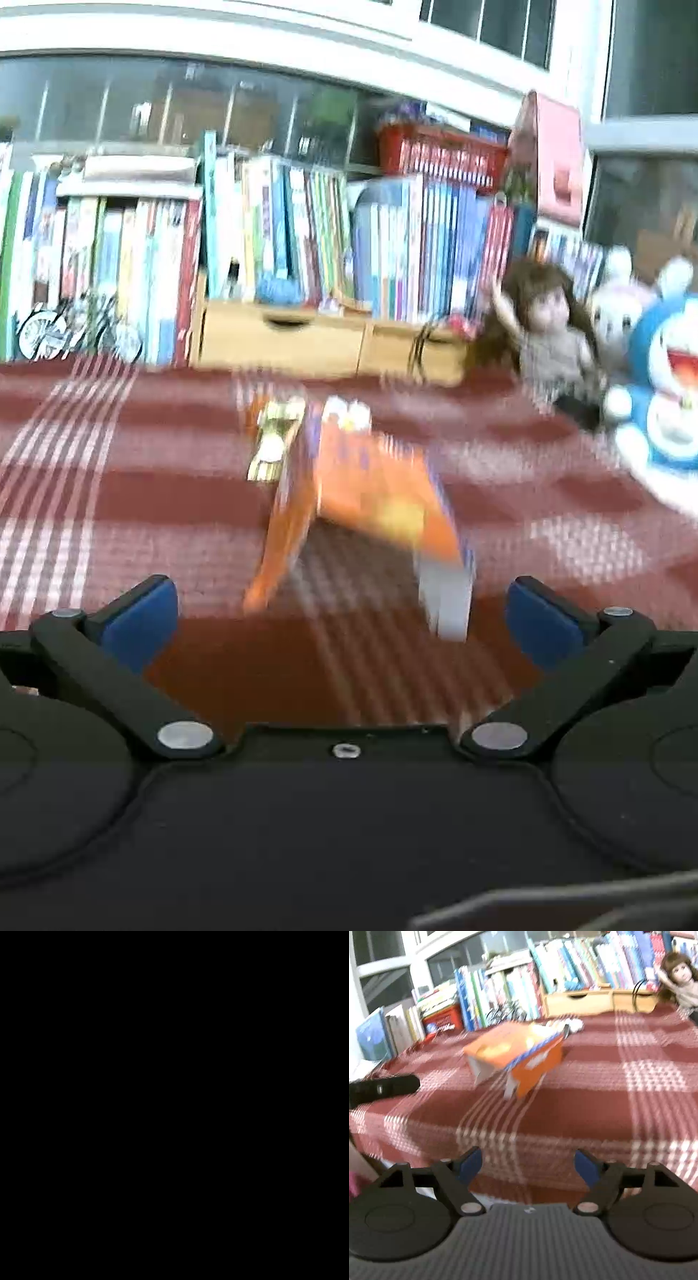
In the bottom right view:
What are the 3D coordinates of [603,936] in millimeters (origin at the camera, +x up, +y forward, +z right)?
(602, 481, 278)

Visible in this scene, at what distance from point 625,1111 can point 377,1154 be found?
22.38 inches

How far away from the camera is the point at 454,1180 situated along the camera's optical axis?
74 millimetres

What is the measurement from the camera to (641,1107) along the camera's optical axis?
194 mm

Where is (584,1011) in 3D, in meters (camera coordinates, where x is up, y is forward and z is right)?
(0.336, 0.633, 0.216)

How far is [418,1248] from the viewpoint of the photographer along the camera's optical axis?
0.120 feet

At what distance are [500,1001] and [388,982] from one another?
2.326 ft

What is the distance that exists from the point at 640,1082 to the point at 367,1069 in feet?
2.858

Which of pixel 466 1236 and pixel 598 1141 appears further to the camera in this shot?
pixel 598 1141

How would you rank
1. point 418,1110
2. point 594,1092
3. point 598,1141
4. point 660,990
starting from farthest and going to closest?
point 660,990
point 418,1110
point 594,1092
point 598,1141

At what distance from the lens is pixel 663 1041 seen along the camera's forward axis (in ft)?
1.029

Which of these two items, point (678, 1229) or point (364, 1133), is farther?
point (364, 1133)

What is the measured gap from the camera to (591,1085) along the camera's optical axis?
251 mm

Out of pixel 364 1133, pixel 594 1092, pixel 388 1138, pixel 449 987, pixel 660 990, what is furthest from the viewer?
pixel 449 987

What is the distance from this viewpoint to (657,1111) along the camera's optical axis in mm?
181

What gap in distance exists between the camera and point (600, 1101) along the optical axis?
0.222 meters

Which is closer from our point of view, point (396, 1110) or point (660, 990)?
point (396, 1110)

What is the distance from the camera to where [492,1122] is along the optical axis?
0.237 metres

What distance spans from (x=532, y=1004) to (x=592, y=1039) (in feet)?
1.392

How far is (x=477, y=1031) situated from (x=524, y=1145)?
0.614 m

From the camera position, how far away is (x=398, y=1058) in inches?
24.06

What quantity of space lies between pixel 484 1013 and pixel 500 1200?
0.740 m

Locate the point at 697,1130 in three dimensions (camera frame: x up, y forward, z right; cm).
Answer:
(-2.6, 14.2, 17.2)
